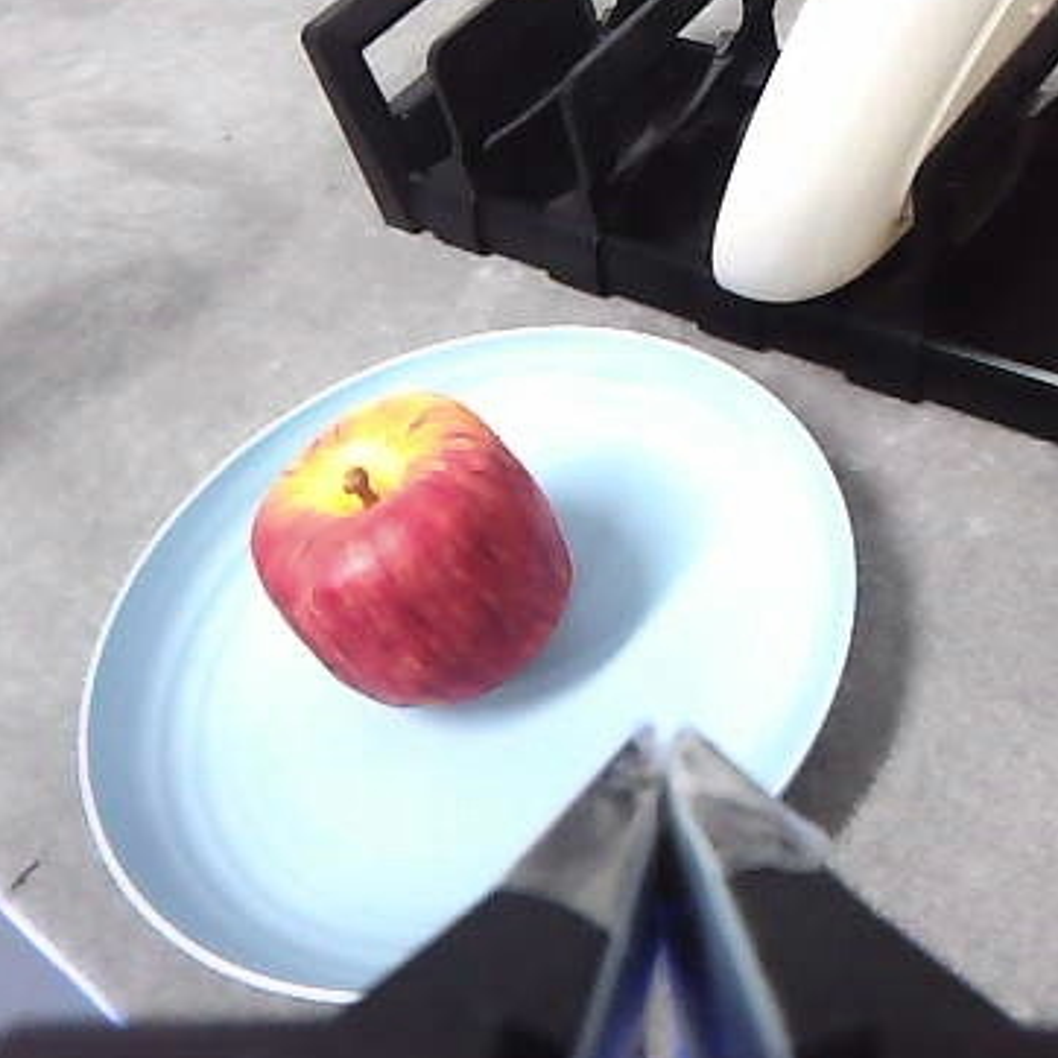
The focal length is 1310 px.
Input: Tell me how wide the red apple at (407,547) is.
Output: Approx. 0.064 metres.
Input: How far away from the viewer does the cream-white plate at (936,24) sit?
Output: Approx. 0.264 metres.
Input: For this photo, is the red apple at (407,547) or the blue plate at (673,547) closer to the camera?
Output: The red apple.
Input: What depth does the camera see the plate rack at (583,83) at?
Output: Approx. 0.386 metres.
